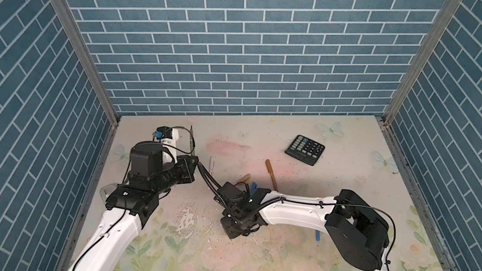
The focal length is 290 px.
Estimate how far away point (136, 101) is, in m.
1.22
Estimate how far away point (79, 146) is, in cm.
101.2
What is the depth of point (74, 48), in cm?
98.0
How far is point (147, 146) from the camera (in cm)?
60.6
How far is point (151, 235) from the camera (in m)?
0.91
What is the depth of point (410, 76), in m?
1.09
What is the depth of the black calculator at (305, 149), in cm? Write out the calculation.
Edge pixels: (291, 142), (319, 156)
Actual span: about 12.1 cm
Span in the image = sqrt((319 - 291)^2 + (156 - 142)^2) = 31 px
Depth = focal length * actual span / span in the image = 290 * 12.1 / 31 = 113.2 cm
